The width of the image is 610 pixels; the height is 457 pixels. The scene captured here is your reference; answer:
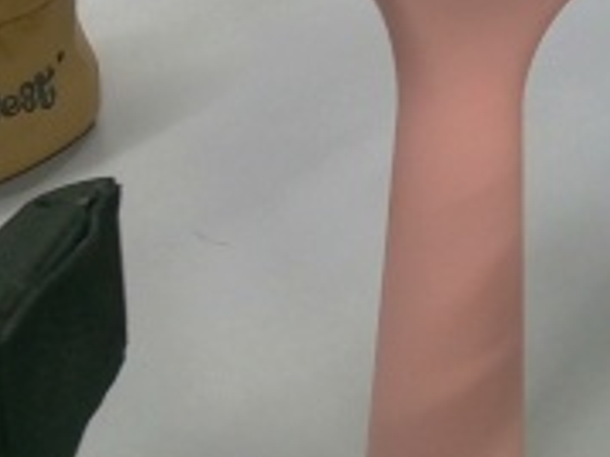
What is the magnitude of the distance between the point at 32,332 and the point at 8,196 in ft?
0.619

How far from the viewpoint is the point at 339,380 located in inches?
8.05

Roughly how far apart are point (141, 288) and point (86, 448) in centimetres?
5.1

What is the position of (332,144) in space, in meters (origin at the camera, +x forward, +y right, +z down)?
(0.270, 0.010, -0.031)

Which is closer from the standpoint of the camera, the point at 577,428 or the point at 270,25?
the point at 577,428

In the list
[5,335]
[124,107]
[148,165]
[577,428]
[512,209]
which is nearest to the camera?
[5,335]

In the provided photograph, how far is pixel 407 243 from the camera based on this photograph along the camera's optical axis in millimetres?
111

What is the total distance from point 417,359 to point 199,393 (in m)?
0.102

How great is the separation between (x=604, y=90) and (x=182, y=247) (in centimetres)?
18.7

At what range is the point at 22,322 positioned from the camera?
0.069 meters

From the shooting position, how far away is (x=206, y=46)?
30.8 cm

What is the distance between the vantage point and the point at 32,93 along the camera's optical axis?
22.7 cm

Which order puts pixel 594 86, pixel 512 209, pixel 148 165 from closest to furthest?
pixel 512 209
pixel 148 165
pixel 594 86

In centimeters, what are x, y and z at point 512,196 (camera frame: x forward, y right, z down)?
(11.0, 3.1, -0.5)

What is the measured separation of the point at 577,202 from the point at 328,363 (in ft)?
0.360

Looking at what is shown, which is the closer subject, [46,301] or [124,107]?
[46,301]

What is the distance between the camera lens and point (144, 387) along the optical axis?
200mm

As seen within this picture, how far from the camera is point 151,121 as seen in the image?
0.896ft

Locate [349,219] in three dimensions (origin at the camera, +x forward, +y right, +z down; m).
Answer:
(0.245, 0.015, -0.003)

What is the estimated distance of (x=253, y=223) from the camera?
24.2 centimetres

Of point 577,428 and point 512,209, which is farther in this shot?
point 577,428

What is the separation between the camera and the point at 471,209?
10.8cm
